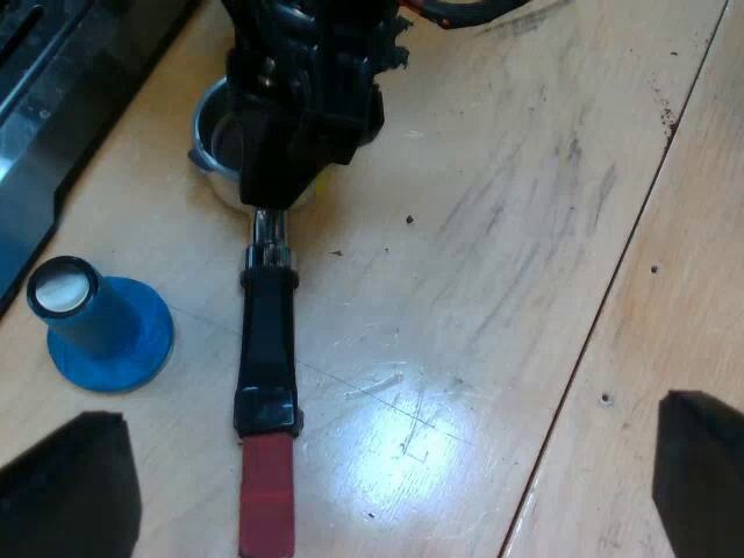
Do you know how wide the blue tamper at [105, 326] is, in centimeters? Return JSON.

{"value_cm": 4.9}

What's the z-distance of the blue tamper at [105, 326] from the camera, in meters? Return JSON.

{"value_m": 0.265}

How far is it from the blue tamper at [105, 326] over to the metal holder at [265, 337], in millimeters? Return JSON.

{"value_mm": 62}

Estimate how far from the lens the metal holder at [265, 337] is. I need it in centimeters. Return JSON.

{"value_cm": 29.3}

